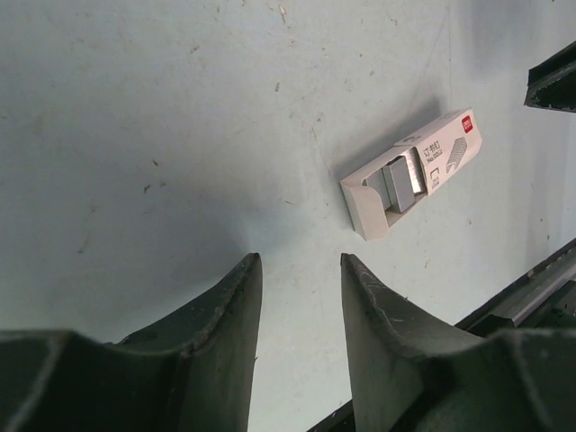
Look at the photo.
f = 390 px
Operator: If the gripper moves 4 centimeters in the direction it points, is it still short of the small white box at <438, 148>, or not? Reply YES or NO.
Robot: YES.
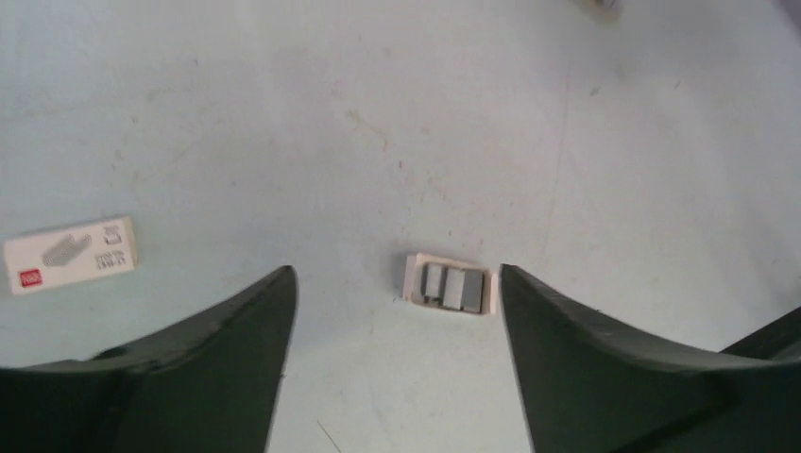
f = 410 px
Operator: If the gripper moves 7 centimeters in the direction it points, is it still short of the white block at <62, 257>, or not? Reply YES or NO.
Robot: NO.
